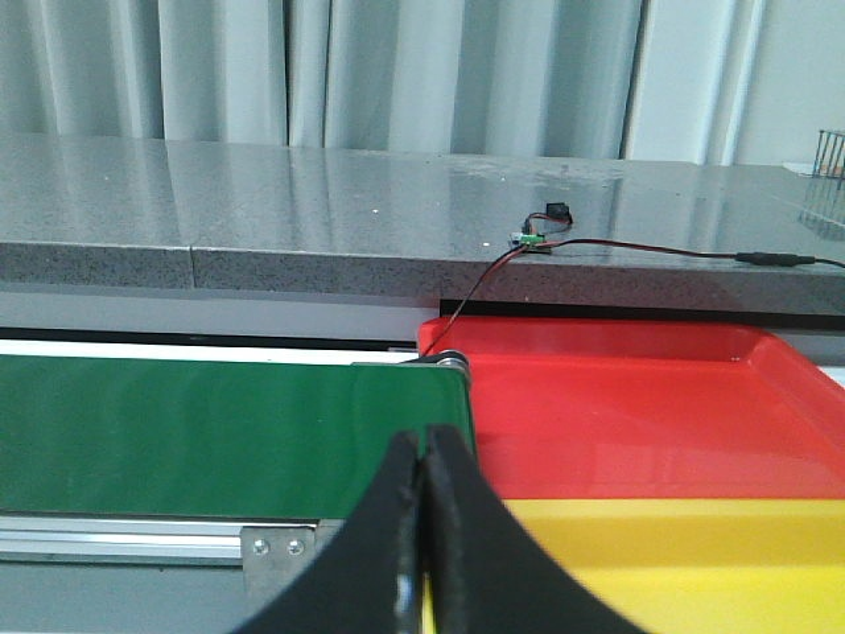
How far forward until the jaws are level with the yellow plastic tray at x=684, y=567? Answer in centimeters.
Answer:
18.9 cm
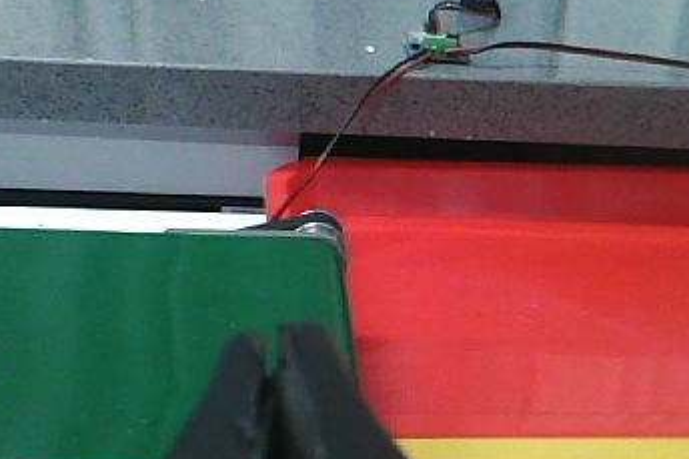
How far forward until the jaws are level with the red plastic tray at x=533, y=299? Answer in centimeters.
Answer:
36.1 cm
